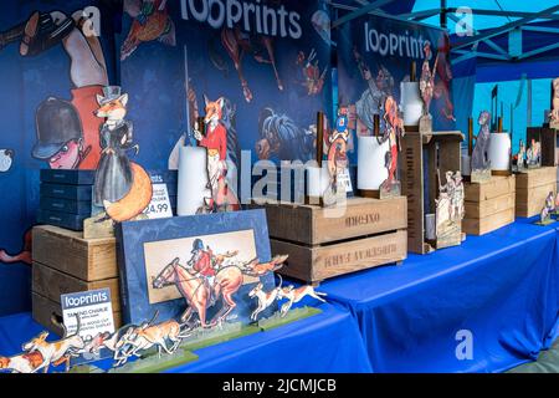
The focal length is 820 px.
Whats the length of the wooden box at (338, 236)
Reply in plain English. Estimated 0.5 m.
Give me a length estimate for the hound cutout at (149, 340). Reply in plain English. Somewhere around 0.2 m.
distance the cartoon fox figure at (216, 157) and the hound cutout at (149, 340)
Reply in plain English. Looks like 0.7 m.
how long is the cartoon fox figure at (216, 157)
Reply in plain English. Probably 0.4 m.
Check whether the price tag sign at (88, 319) measures more than 0.21 m from side to side. no
